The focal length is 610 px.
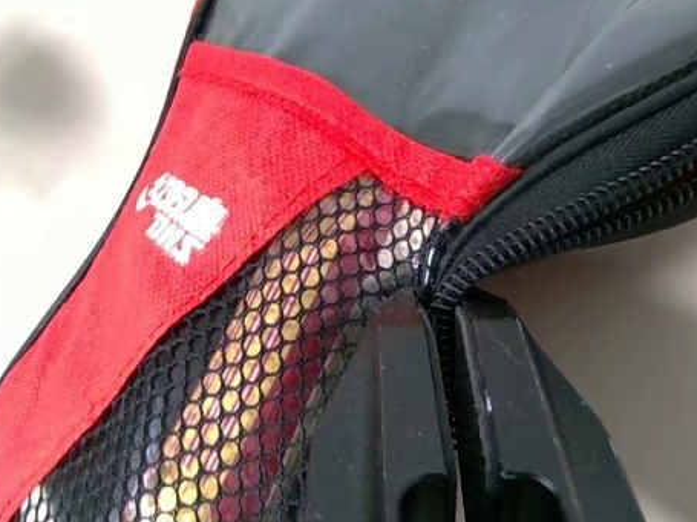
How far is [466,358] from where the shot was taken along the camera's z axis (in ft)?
0.240

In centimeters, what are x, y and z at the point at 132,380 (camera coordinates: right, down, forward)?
(-4.8, 2.7, 13.6)

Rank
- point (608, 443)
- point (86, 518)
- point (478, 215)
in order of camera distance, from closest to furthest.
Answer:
point (608, 443) < point (478, 215) < point (86, 518)

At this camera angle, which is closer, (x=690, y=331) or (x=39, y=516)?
(x=690, y=331)

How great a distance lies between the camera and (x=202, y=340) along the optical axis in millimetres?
124

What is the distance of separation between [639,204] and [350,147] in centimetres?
5.5

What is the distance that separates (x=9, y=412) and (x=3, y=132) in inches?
6.47

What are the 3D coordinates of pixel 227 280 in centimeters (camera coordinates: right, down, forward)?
(-2.5, 0.4, 12.5)

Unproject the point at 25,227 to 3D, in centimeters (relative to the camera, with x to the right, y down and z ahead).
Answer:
(-13.0, -1.4, 24.8)

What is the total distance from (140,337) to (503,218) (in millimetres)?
89

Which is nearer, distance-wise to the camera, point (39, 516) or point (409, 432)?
point (409, 432)

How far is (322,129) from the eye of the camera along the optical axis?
124 mm

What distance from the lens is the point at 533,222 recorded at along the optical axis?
0.275 feet

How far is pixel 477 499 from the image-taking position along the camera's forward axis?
0.212 feet

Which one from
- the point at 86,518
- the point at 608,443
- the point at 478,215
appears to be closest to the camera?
the point at 608,443

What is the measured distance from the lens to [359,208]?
10.8cm

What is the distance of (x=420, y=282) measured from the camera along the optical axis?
0.093 meters

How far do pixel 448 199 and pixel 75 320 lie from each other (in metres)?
0.111

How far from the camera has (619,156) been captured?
0.259 feet

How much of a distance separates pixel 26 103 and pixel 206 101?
170 millimetres

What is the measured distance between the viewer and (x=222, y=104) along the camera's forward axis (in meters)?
0.145
